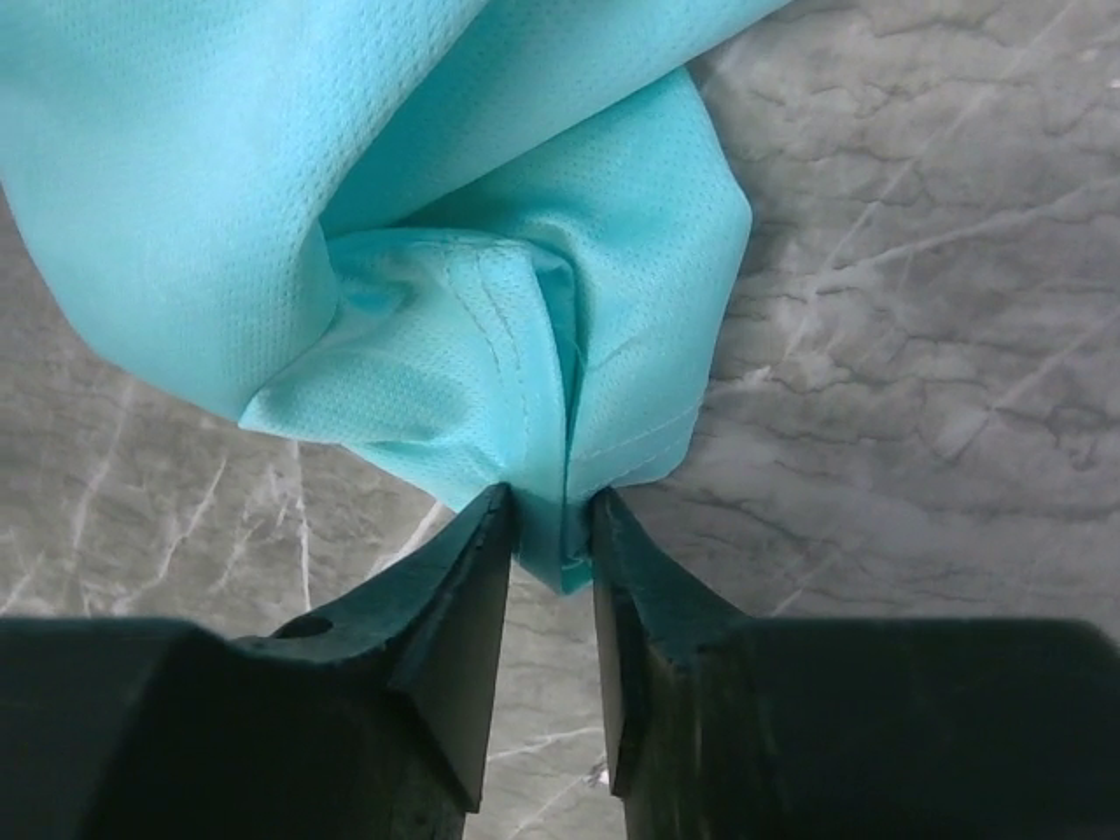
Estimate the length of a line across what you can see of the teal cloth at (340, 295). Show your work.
Real span ≈ 12.4 cm
Endpoints: (55, 295), (727, 295)
Apparent span = 727 - 55 = 672 px
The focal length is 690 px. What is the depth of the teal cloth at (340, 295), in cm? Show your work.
Depth = focal length × real span / apparent span = 690 × 12.4 / 672 = 12.7 cm
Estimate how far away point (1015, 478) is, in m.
0.126
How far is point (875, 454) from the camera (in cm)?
13.1
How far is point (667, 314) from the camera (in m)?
0.116
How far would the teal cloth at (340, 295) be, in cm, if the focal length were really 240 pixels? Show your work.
Depth = focal length × real span / apparent span = 240 × 12.4 / 672 = 4.4 cm
